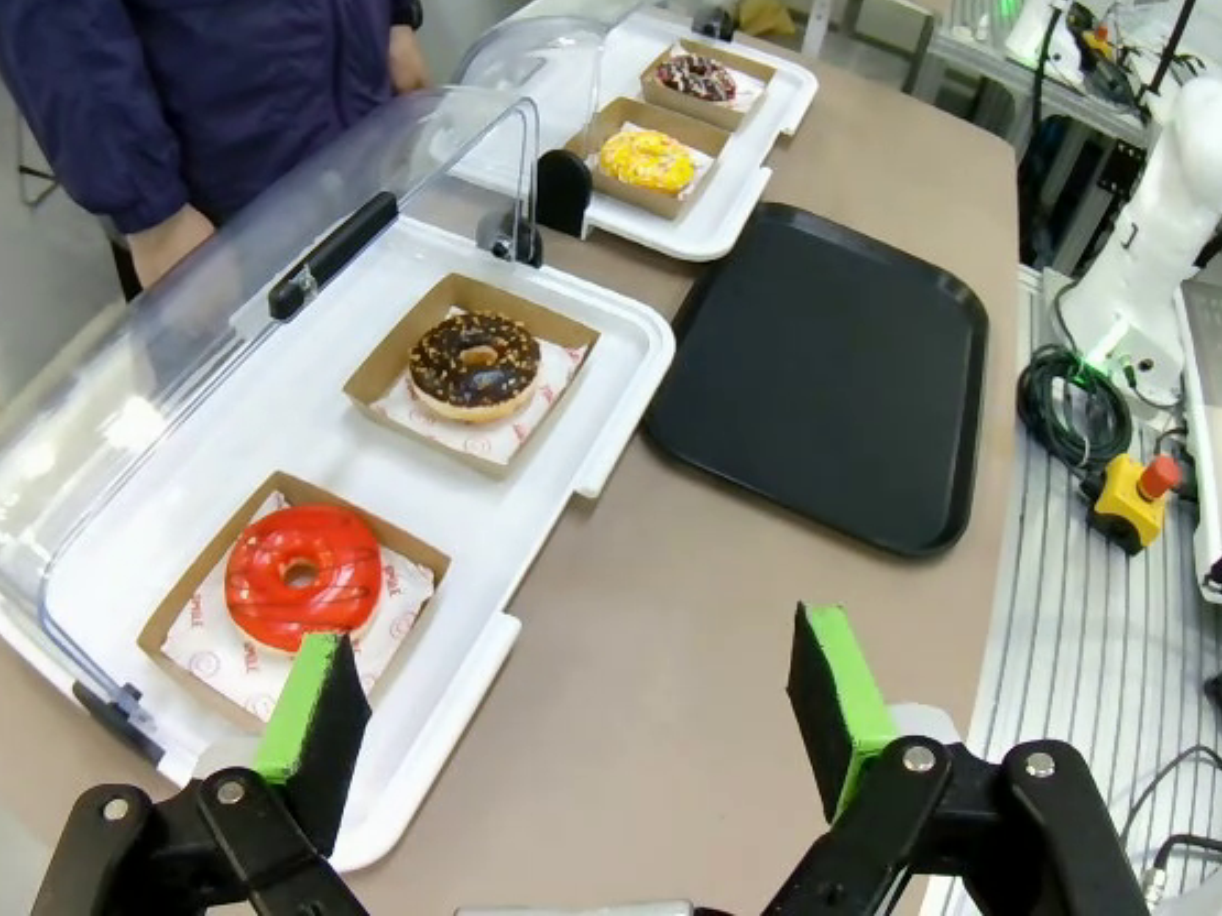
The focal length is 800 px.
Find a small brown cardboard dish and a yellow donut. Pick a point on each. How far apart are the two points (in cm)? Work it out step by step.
Small brown cardboard dish: at (298, 492), depth: about 48.2 cm
Yellow donut: at (641, 157), depth: about 72.9 cm
Gap in the image plane: about 38.1 cm
Depth gap = 72.9 - 48.2 = 24.7 cm
Straight-line distance = sqrt(gap in the image plane^2 + depth gap^2) = sqrt(38.1^2 + 24.7^2) = 45.4 cm
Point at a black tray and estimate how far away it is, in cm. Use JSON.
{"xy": [822, 388], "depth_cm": 60.7}
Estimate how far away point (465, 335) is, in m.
0.57
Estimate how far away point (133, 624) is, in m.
0.43
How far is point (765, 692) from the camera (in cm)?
44.5
